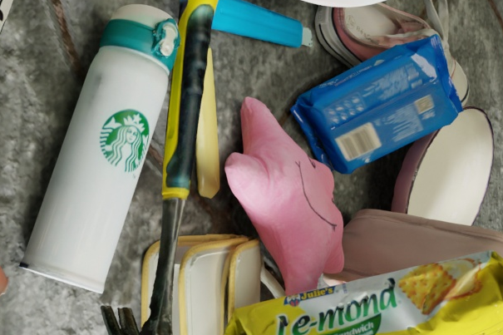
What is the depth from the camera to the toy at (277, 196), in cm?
71.3
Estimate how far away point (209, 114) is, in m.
0.681
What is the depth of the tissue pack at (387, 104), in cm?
76.3
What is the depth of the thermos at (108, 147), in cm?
59.6
